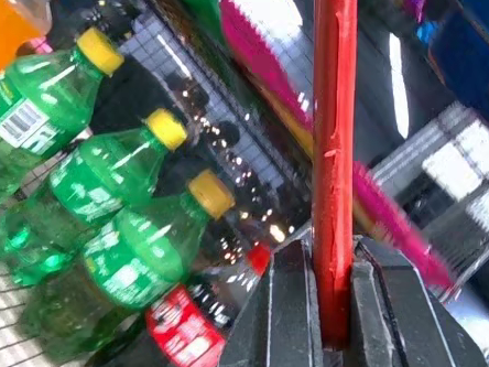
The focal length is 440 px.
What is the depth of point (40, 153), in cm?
29.3
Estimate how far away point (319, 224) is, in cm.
8.1
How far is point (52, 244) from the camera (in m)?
0.293
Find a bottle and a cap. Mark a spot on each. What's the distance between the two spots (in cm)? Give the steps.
Bottle: at (34, 108), depth ≈ 27.5 cm
Cap: at (205, 186), depth ≈ 27.4 cm
Offset in the image plane ≈ 12.1 cm
Depth offset = 27.5 − 27.4 = 0.1 cm
Straight-line distance = √(offset in the image plane² + depth offset²) = √(12.1² + 0.1²) = 12.1 cm
